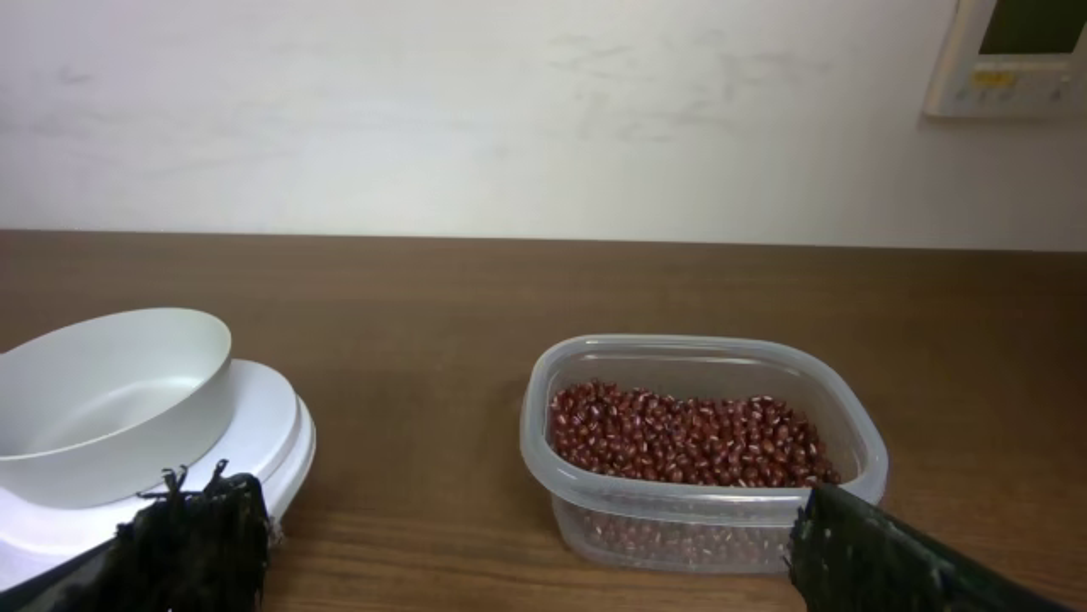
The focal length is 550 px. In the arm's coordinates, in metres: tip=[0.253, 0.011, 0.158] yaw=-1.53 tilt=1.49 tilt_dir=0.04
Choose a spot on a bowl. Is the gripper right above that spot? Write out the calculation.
Bowl: pixel (114, 402)
Going straight down, the gripper lands: below the picture
Offset right in the picture ≈ -0.249 m
Offset up in the picture ≈ 0.180 m
Picture right, in the arm's axes = (cos(yaw), sin(yaw)) = (cos(-1.53), sin(-1.53)) = (0.041, -0.999)
Picture up, in the arm's axes = (-sin(yaw), cos(yaw)) = (0.999, 0.041)
Move = offset right × picture right + offset up × picture up = -0.249 × (0.041, -0.999) + 0.180 × (0.999, 0.041) = (0.170, 0.256) m
New position = tip + move = (0.253, 0.011) + (0.170, 0.256) = (0.423, 0.267) m
Distance to move = √(0.170² + 0.256²) = 0.307 m
Lined up (within 0.02 m)? 0.307 ≥ 0.02, so no
